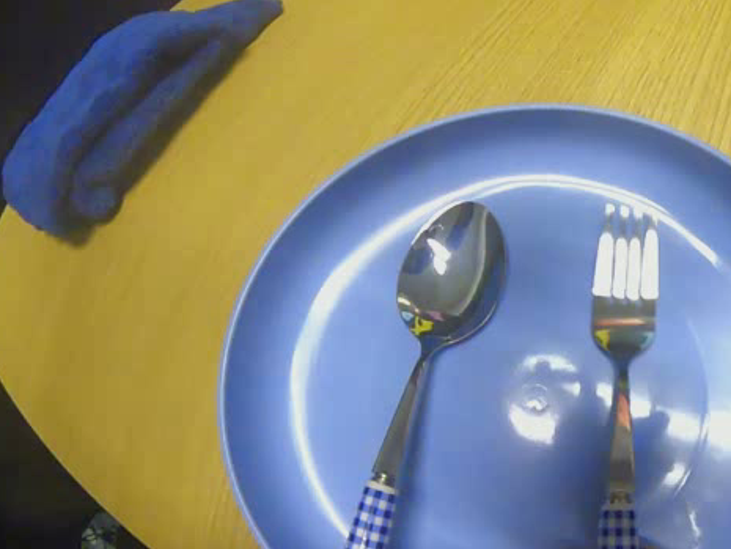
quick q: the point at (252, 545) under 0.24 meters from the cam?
Yes

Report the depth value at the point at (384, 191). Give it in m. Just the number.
0.192

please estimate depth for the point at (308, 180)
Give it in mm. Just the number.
243

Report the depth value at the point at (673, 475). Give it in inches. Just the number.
5.0

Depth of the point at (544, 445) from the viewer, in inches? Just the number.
5.8

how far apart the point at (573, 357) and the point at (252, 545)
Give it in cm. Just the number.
15.7

